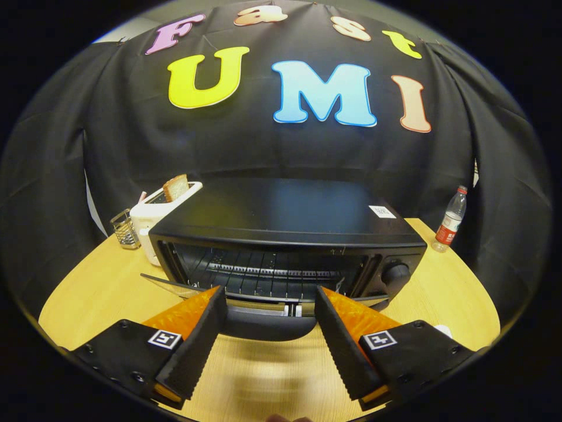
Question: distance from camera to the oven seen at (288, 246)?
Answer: 16.5 centimetres

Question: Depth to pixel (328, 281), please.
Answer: 30.6 centimetres

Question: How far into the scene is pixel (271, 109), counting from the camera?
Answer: 50.3 centimetres

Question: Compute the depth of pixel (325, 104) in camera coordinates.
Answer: 49.5 centimetres

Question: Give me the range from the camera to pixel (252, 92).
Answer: 47.4 centimetres

